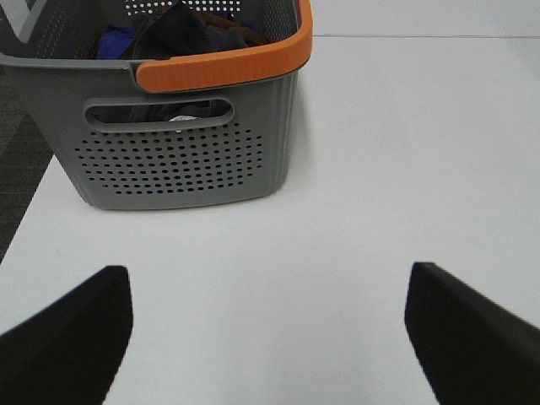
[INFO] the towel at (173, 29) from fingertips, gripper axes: 10.7 cm left; 6.8 cm up; 43.2 cm forward
